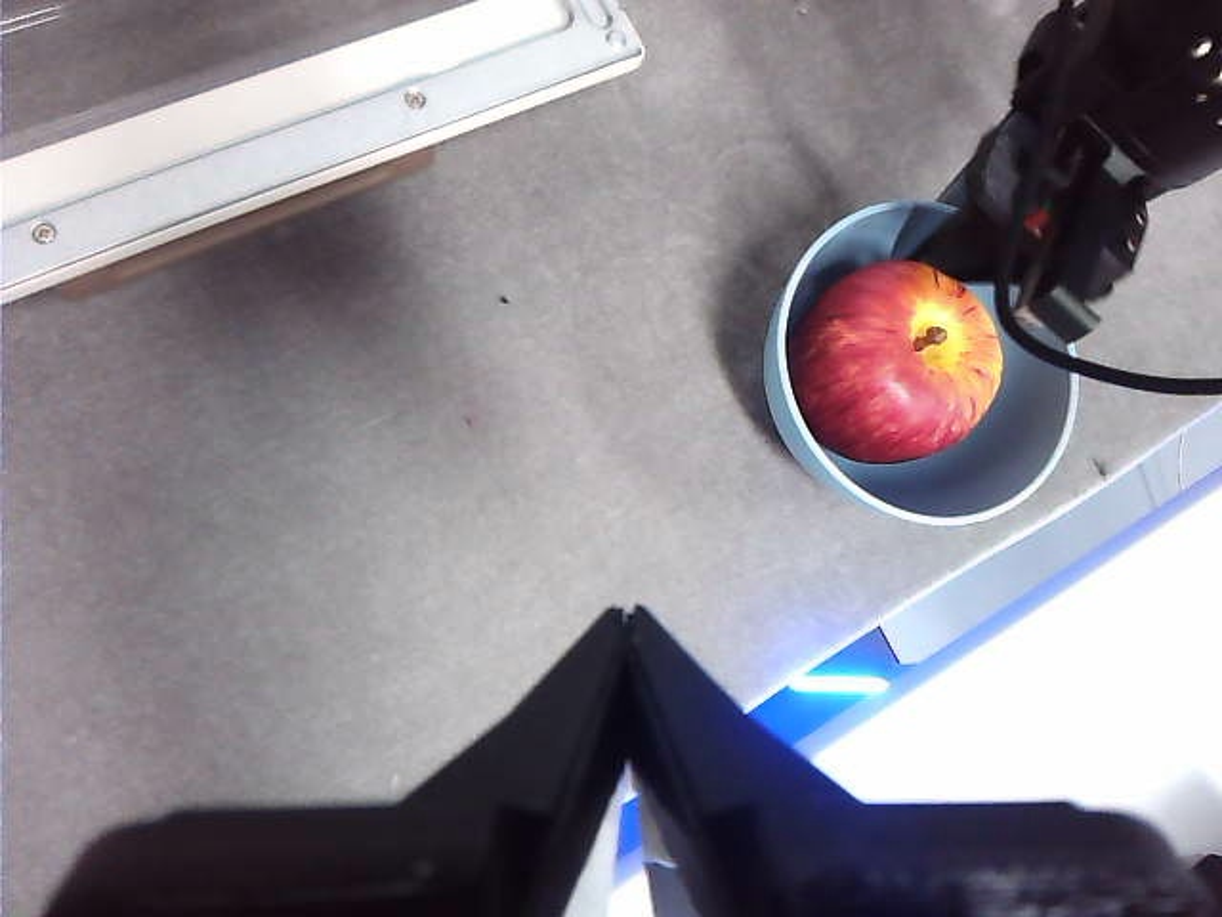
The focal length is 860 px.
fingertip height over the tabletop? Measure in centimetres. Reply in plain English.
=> To bring its tips level with the tabletop, the hand must descend 19.2 cm.
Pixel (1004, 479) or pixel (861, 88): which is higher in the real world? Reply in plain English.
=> The one that's higher is pixel (1004, 479).
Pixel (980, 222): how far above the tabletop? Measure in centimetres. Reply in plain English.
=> Relative to the tabletop, the height of pixel (980, 222) is 7.8 cm.
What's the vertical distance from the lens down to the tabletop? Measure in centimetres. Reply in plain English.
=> The lens's height over the tabletop is 32.4 cm.
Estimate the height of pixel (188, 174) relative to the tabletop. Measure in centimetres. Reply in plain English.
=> Relative to the tabletop, the height of pixel (188, 174) is 4.5 cm.
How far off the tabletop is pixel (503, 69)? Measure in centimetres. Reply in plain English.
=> Measured up from the tabletop, pixel (503, 69) is at 4.3 cm.
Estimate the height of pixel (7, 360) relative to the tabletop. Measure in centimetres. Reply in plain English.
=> Pixel (7, 360) is 0.0 cm above the tabletop.
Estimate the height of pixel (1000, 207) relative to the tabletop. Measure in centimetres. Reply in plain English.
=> Relative to the tabletop, the height of pixel (1000, 207) is 9.6 cm.
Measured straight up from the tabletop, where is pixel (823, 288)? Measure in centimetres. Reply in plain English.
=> Pixel (823, 288) is 3.3 cm above the tabletop.
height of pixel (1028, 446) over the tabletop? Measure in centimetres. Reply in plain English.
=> Relative to the tabletop, the height of pixel (1028, 446) is 4.9 cm.
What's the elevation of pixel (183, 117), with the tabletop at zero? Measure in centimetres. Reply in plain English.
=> Pixel (183, 117) is 4.4 cm above the tabletop.
